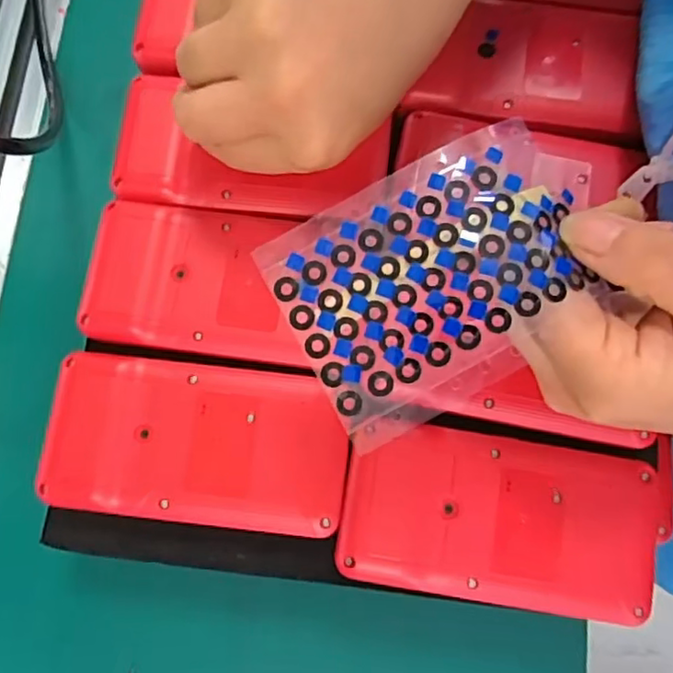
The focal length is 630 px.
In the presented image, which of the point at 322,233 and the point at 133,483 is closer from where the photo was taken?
the point at 322,233

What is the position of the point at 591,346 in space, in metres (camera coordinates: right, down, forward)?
(0.076, 0.003, 0.187)

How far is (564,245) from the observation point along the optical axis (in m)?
0.194

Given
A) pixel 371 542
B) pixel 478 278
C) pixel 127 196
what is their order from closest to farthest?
pixel 478 278, pixel 371 542, pixel 127 196

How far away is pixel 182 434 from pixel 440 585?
11.6cm

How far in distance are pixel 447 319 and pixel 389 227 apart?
33mm

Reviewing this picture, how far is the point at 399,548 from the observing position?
0.237 meters

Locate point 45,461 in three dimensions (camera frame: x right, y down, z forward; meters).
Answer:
(-0.114, 0.049, 0.247)

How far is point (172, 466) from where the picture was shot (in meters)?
0.245

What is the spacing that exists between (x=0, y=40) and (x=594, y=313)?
1.168 feet

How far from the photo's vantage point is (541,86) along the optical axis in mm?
287

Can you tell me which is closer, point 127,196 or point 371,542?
point 371,542

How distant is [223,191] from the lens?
273mm

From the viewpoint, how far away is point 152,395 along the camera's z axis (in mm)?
253

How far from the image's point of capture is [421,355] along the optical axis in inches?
7.31

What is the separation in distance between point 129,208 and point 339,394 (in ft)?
0.463

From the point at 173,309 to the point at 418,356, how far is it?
120 millimetres

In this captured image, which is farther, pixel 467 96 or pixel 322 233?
pixel 467 96

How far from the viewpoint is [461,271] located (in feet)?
0.615

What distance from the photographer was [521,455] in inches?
9.71

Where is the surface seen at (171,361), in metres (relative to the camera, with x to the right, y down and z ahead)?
(-0.068, 0.010, 0.259)

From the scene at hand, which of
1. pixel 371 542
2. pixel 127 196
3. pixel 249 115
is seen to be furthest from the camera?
pixel 127 196

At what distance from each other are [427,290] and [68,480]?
16.0 cm
